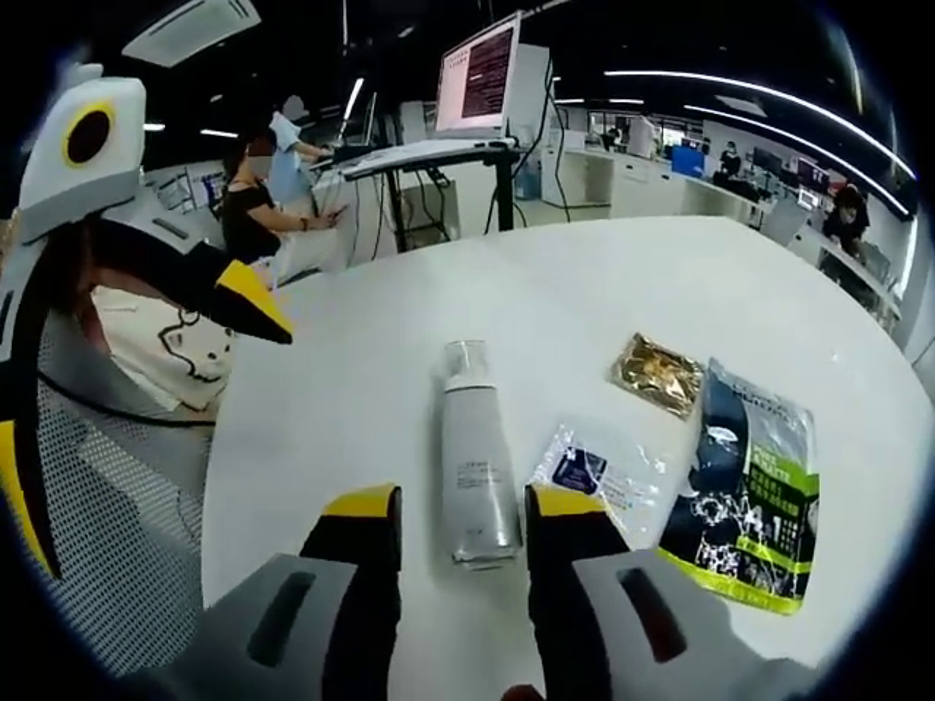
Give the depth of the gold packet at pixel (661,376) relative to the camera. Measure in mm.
I'd estimate 180 millimeters.

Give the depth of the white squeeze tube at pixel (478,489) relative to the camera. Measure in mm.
I'd estimate 110 millimeters.

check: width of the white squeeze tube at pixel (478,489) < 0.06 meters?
yes

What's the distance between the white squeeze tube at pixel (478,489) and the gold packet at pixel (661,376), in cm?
It comes to 15.2 centimeters.

